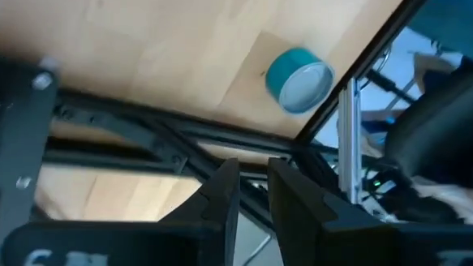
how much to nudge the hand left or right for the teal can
right by 6.2 cm

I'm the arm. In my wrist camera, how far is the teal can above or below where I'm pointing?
up by 1.1 cm

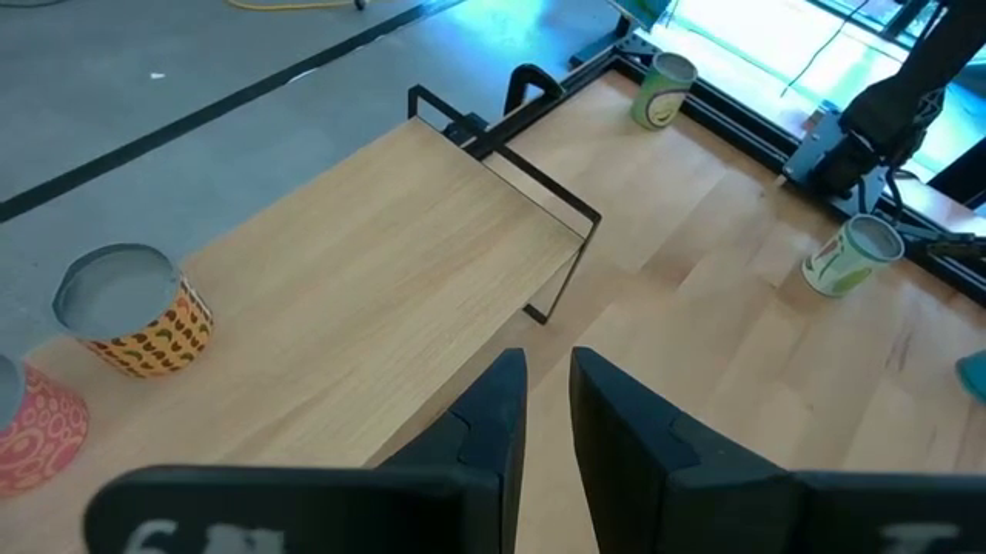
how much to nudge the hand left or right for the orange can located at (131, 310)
left by 21.2 cm

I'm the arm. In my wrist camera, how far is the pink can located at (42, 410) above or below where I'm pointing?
down by 9.1 cm

